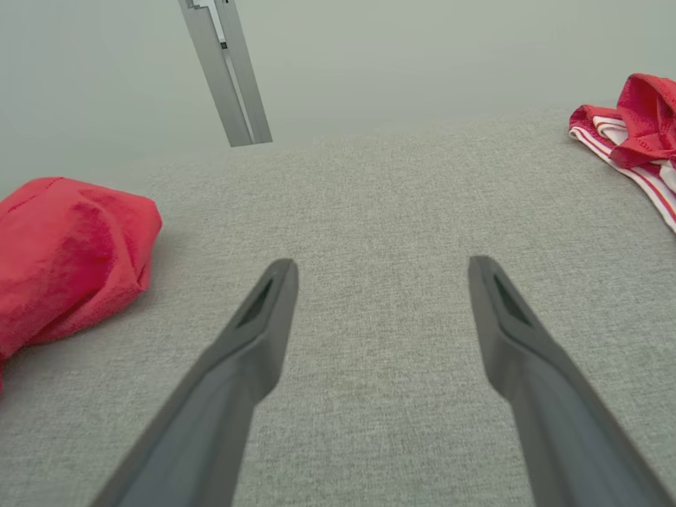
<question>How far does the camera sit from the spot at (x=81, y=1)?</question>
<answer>Approx. 633 millimetres.</answer>
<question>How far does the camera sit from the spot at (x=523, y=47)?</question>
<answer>Approx. 646 millimetres.</answer>
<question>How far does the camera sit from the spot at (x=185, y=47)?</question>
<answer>Approx. 669 millimetres.</answer>
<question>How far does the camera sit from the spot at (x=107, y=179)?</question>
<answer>Approx. 415 millimetres.</answer>
